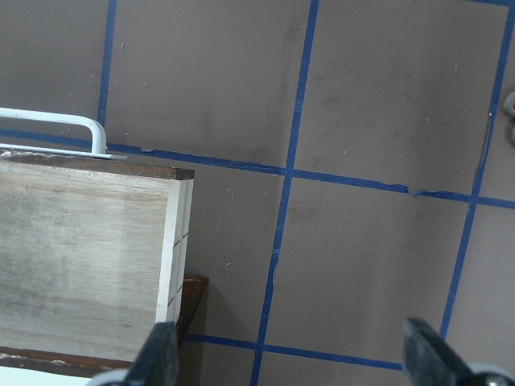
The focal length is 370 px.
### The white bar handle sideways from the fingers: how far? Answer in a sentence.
It comes to 153 millimetres left.

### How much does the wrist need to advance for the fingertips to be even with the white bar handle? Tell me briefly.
Something like 167 millimetres.

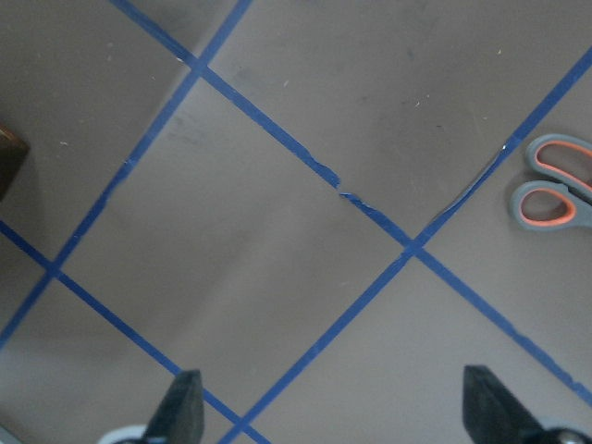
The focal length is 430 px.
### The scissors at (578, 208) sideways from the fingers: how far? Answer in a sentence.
It comes to 207 millimetres right.

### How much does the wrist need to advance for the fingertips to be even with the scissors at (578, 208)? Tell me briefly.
Something like 184 millimetres.

